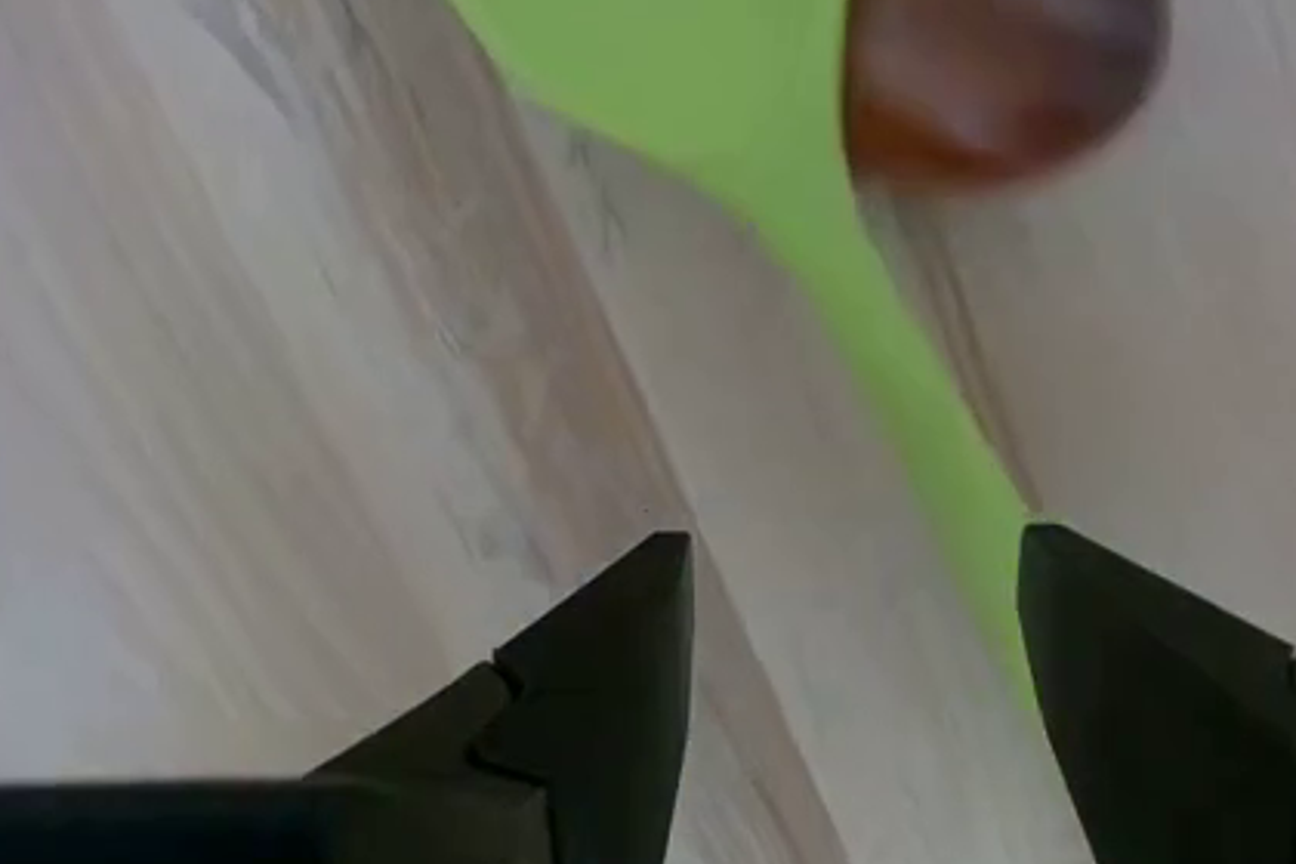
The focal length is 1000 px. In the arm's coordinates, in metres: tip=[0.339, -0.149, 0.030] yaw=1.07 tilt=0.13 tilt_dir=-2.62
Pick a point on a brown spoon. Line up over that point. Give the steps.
Brown spoon: pixel (1022, 26)
Going straight down, the gripper lands at: (854, 449)
Gap right in the image ≈ 0.019 m
Gap up in the image ≈ 0.057 m
Image right, in the arm's axes = (cos(yaw), sin(yaw)) = (cos(1.07), sin(1.07)) = (0.480, 0.877)
Image up, in the arm's axes = (-sin(yaw), cos(yaw)) = (-0.877, 0.480)
Move = gap right · image right + gap up · image up = 0.019 · (0.480, 0.877) + 0.057 · (-0.877, 0.480) = (-0.041, 0.044) m
Goal = tip + move = (0.339, -0.149) + (-0.041, 0.044) = (0.298, -0.105) m
Length of the move = √((-0.041)² + 0.044²) = 0.060 m
Lined up already (within 0.02 m)? 0.060 ≥ 0.02, so no
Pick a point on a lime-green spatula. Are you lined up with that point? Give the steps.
Lime-green spatula: pixel (658, 7)
Going straight down, the gripper lands at: (854, 449)
Gap right in the image ≈ -0.022 m
Gap up in the image ≈ 0.059 m
Image right, in the arm's axes = (cos(yaw), sin(yaw)) = (cos(1.07), sin(1.07)) = (0.480, 0.877)
Image up, in the arm's axes = (-sin(yaw), cos(yaw)) = (-0.877, 0.480)
Move = gap right · image right + gap up · image up = -0.022 · (0.480, 0.877) + 0.059 · (-0.877, 0.480) = (-0.062, 0.009) m
Goal = tip + move = (0.339, -0.149) + (-0.062, 0.009) = (0.277, -0.140) m
Length of the move = √((-0.062)² + 0.009²) = 0.063 m
Lined up (within 0.02 m)? 0.063 ≥ 0.02, so no
